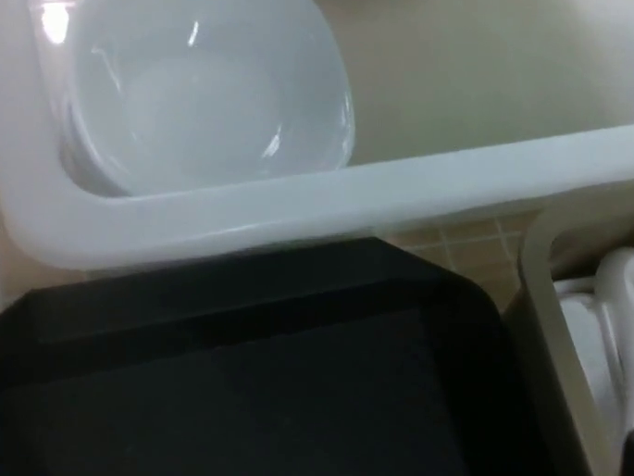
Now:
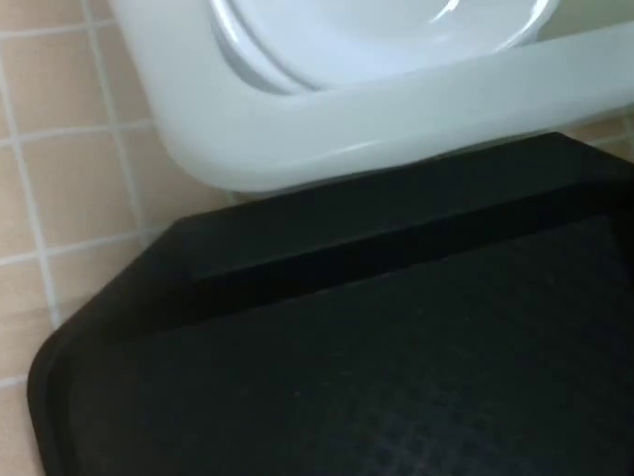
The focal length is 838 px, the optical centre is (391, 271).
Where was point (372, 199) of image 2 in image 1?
[207, 283]
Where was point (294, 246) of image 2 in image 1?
[133, 320]
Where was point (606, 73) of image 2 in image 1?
[371, 191]
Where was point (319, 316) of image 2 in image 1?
[155, 383]
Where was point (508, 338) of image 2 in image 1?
[324, 411]
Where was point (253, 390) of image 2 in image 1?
[87, 446]
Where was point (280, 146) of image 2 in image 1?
[97, 230]
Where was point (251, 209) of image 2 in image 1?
[97, 286]
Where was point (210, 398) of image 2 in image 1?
[46, 452]
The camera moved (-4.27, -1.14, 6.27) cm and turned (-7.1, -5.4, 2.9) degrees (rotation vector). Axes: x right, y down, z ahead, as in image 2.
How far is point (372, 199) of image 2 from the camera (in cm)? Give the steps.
Same point in image 1: (207, 283)
Lens distortion: small
With the camera's turn undone = (207, 283) rotated by (7.1, 5.4, -2.9) degrees = (286, 187)
Parallax in x = 286 - 372 = -86 px
Pixels from centre = 286 - 391 = -105 px
Depth = (focal length * move right - pixels from centre * move ahead) / parallax = (838 * (-4.27) - (-105) * 6.27) / (-86) = (-3578.26 - (-658.35)) / (-86) = -2919.91 / (-86) = 34.0 cm
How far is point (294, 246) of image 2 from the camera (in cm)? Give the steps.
Same point in image 1: (133, 320)
Lens distortion: small
With the camera's turn undone = (133, 320) rotated by (7.1, 5.4, -2.9) degrees = (218, 227)
Parallax in x = 218 - 294 = -76 px
Pixels from centre = 218 - 391 = -173 px
Depth = (focal length * move right - pixels from centre * move ahead) / parallax = (838 * (-4.27) - (-173) * 6.27) / (-76) = (-3578.26 - (-1084.71)) / (-76) = -2493.55 / (-76) = 32.8 cm
